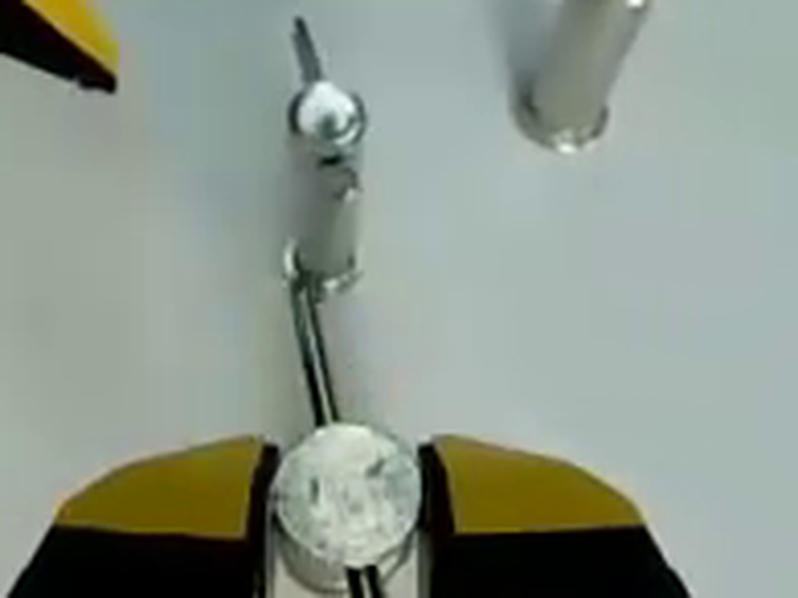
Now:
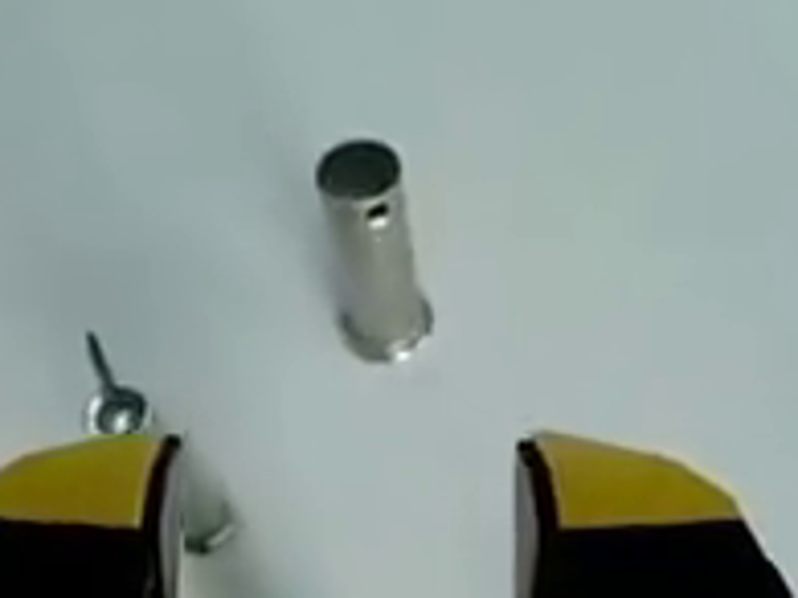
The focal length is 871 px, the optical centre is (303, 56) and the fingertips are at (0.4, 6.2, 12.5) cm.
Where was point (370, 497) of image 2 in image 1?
[505, 282]
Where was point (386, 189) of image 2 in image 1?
out of view
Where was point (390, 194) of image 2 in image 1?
out of view
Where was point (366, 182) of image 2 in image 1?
out of view
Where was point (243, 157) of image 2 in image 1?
out of view
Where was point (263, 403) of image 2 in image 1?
[423, 148]
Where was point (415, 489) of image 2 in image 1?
[551, 288]
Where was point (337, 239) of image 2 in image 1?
[574, 7]
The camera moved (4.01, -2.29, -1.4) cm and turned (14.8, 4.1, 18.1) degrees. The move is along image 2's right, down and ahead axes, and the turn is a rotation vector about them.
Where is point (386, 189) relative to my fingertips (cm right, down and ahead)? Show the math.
Match in image 1: out of view, so can't triangulate
Depth by eye ≈ 18.5 cm
Right of the camera = (x - centre x) * depth / focal length = (386 - 303) * 18.5 / 871 = 1.8 cm
Down from the camera = (y - centre y) * depth / focal length = (189 - 56) * 18.5 / 871 = 2.8 cm
From the fingertips = (right, down, depth) - fingertips = (1.8, 2.8, 18.5) - (0.4, 6.2, 12.5) = (1.4, -3.4, 6.0) cm
Between the fingers? no
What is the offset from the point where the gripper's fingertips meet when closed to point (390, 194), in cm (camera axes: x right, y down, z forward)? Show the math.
Match in image 1: out of view, so can't triangulate
Depth by eye ≈ 18.5 cm
Right of the camera = (x - centre x) * depth / focal length = (390 - 303) * 18.5 / 871 = 1.8 cm
Down from the camera = (y - centre y) * depth / focal length = (194 - 56) * 18.5 / 871 = 2.9 cm
From the fingertips = (right, down, depth) - fingertips = (1.8, 2.9, 18.5) - (0.4, 6.2, 12.5) = (1.4, -3.3, 6.0) cm
Between the fingers? no
